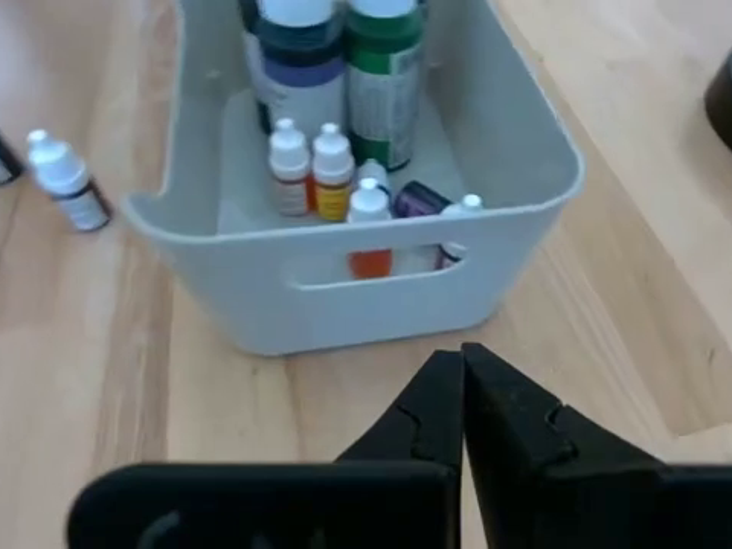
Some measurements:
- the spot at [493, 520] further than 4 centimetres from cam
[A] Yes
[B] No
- [A]
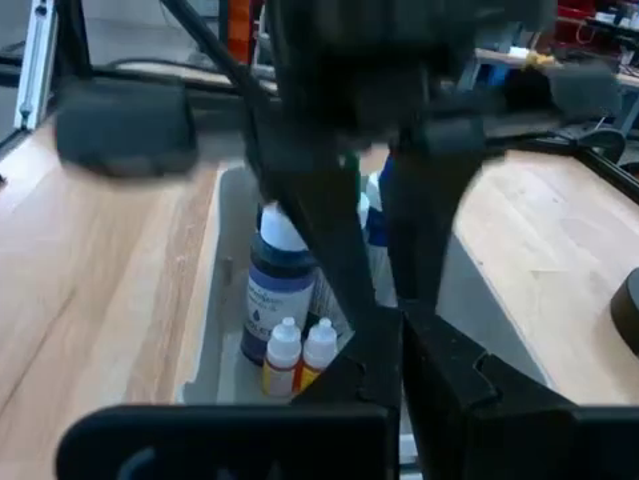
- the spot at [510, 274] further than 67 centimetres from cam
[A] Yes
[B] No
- [B]
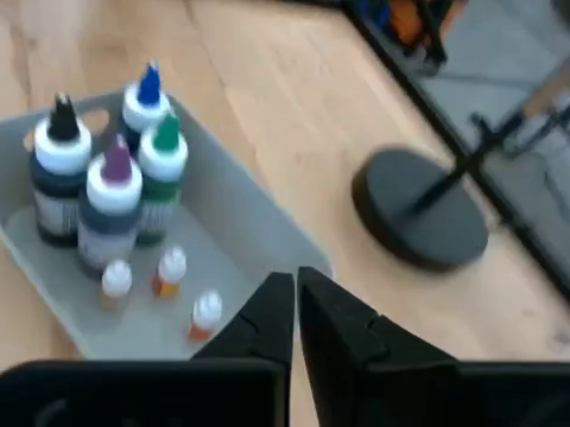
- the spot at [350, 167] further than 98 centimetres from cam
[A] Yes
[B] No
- [B]
